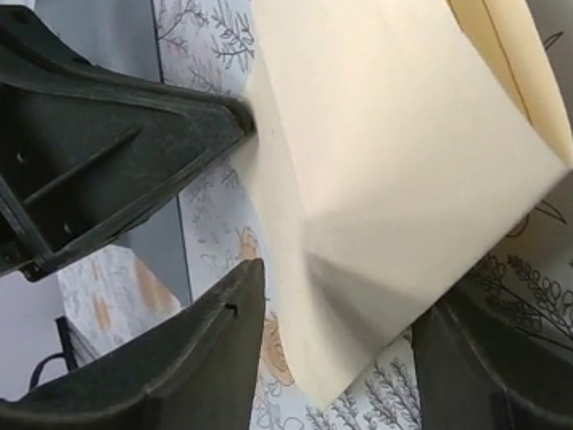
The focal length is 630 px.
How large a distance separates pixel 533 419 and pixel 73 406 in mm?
48

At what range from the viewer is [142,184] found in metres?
0.22

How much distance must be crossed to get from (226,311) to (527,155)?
56 millimetres

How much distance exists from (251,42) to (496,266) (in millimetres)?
113

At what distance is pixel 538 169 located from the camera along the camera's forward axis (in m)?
0.09

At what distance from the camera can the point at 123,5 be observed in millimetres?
316

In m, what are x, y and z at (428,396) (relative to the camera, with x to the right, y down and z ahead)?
(0.026, 0.032, 0.112)

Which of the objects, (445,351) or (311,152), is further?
(311,152)

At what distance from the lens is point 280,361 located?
241 mm

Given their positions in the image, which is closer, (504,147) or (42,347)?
(504,147)

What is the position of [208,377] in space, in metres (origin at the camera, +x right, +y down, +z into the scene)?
(-0.011, 0.023, 0.092)

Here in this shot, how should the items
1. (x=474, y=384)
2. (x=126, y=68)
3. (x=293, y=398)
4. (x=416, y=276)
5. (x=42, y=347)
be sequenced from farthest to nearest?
(x=42, y=347) > (x=126, y=68) > (x=293, y=398) > (x=416, y=276) > (x=474, y=384)

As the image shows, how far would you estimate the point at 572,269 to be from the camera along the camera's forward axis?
0.363ft

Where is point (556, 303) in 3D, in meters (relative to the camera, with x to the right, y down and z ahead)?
(0.051, 0.017, 0.116)

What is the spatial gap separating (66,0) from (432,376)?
1.291 ft

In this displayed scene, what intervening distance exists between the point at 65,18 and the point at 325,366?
350 millimetres

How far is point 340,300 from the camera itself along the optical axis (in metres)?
0.16

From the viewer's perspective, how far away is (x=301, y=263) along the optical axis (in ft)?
0.57

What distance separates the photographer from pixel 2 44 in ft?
0.79

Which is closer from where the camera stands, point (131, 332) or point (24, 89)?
point (24, 89)

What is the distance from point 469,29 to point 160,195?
143 millimetres

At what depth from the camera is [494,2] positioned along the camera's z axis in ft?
0.32

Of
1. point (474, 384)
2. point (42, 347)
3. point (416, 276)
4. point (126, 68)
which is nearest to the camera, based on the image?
point (474, 384)
